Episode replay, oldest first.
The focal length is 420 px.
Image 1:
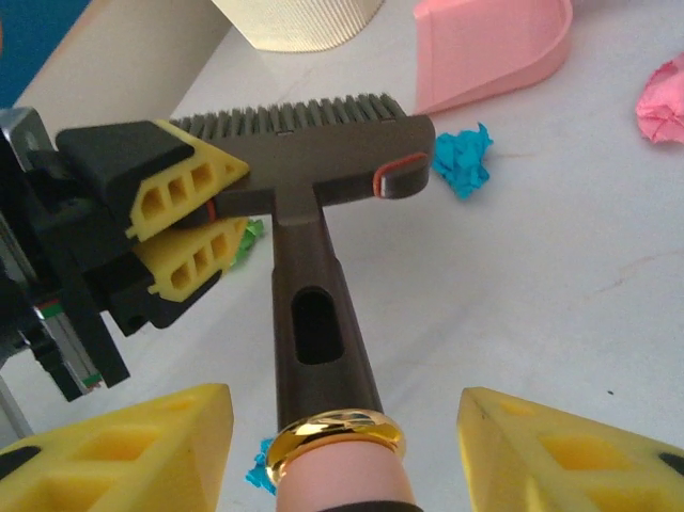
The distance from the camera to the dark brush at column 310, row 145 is 18.9 cm.
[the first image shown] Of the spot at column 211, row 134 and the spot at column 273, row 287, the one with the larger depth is the spot at column 211, row 134.
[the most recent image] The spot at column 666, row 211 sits 24.2 cm from the camera.
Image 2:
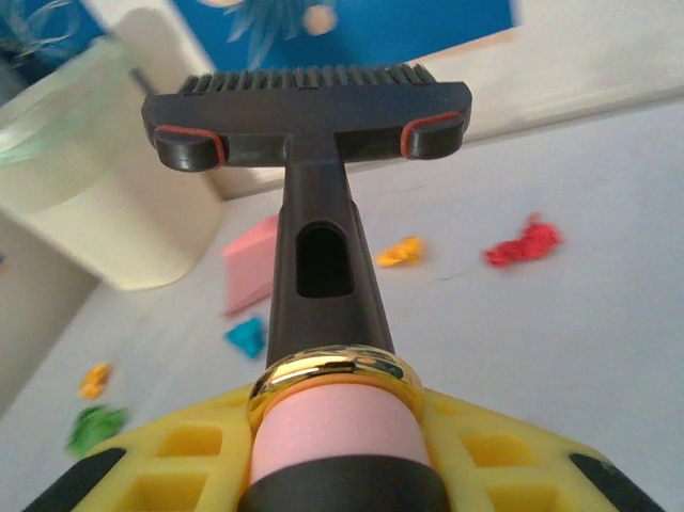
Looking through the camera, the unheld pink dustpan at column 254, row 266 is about 60.3 cm away.
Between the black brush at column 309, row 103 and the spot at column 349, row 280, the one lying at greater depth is the black brush at column 309, row 103.
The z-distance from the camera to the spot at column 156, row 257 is 63.7 cm.
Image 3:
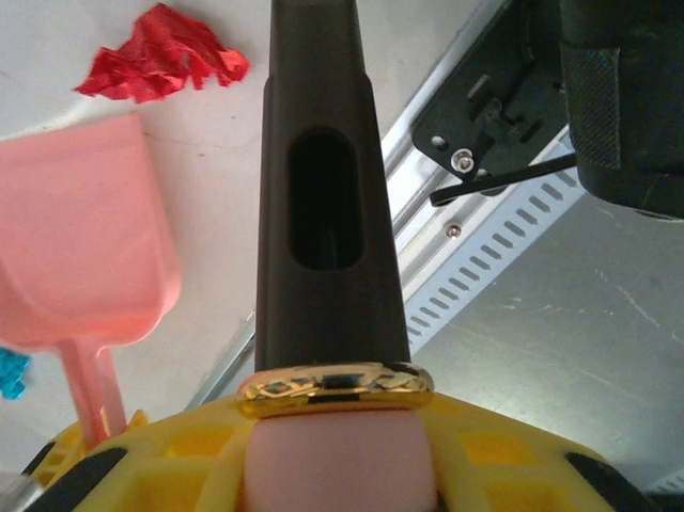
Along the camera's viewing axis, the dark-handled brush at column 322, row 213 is 8.3 cm out.
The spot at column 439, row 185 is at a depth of 26.6 cm.
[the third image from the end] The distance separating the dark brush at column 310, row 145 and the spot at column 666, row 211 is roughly 21.2 cm.
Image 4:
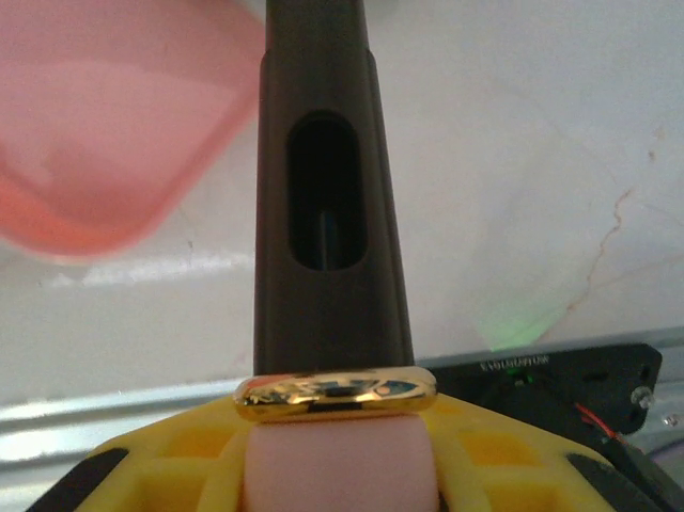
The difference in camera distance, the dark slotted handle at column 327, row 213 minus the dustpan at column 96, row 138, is -10.0 cm.
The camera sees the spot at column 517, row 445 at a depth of 6.9 cm.
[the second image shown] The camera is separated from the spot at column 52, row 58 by 68.3 cm.
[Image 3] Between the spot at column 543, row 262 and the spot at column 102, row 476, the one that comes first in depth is the spot at column 102, row 476.
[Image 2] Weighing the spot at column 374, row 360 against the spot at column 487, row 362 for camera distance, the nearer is the spot at column 374, row 360.
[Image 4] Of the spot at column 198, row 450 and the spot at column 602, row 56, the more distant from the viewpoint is the spot at column 602, row 56.
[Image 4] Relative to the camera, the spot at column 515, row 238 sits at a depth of 22.7 cm.
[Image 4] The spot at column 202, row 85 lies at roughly 18.0 cm from the camera.
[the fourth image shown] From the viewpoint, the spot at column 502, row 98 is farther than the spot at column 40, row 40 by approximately 3.1 cm.
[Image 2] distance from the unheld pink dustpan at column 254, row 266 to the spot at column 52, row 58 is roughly 49.6 cm
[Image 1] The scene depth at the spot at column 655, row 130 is 25.5 cm.
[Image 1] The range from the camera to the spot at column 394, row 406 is 26.9 cm.
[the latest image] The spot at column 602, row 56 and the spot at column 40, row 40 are 24.5 cm apart.
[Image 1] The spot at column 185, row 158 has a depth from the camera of 14.8 cm.
